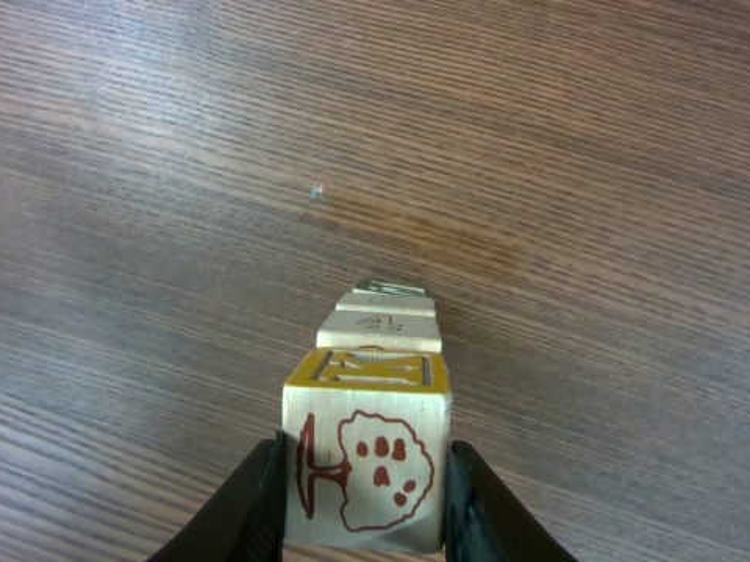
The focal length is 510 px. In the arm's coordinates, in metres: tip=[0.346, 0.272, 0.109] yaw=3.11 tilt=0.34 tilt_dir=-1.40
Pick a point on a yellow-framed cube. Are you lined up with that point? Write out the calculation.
Yellow-framed cube: pixel (364, 445)
Going straight down, the gripper lands at: (366, 465)
Error right in the image ≈ 0.000 m
Error up in the image ≈ 0.006 m
Image right, in the arm's axes = (cos(yaw), sin(yaw)) = (cos(3.11), sin(3.11)) = (-1.000, 0.032)
Image up, in the arm's axes = (-sin(yaw), cos(yaw)) = (-0.032, -1.000)
Move = error right × image right + error up × image up = 0.000 × (-1.000, 0.032) + 0.006 × (-0.032, -1.000) = (0.000, -0.006) m
New position = tip + move = (0.346, 0.272) + (0.000, -0.006) = (0.346, 0.266) m
Distance to move = √(0.000² + (-0.006)²) = 0.006 m
Lined up (within 0.02 m)? 0.006 < 0.02, so yes
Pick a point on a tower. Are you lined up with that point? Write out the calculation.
Tower: pixel (375, 327)
Going straight down, the gripper lands at: (366, 465)
Error right in the image ≈ -0.001 m
Error up in the image ≈ 0.019 m
Image right, in the arm's axes = (cos(yaw), sin(yaw)) = (cos(3.11), sin(3.11)) = (-1.000, 0.032)
Image up, in the arm's axes = (-sin(yaw), cos(yaw)) = (-0.032, -1.000)
Move = error right × image right + error up × image up = -0.001 × (-1.000, 0.032) + 0.019 × (-0.032, -1.000) = (0.000, -0.019) m
New position = tip + move = (0.346, 0.272) + (0.000, -0.019) = (0.346, 0.253) m
Distance to move = √(0.000² + (-0.019)²) = 0.019 m
Lined up (within 0.02 m)? 0.019 < 0.02, so yes
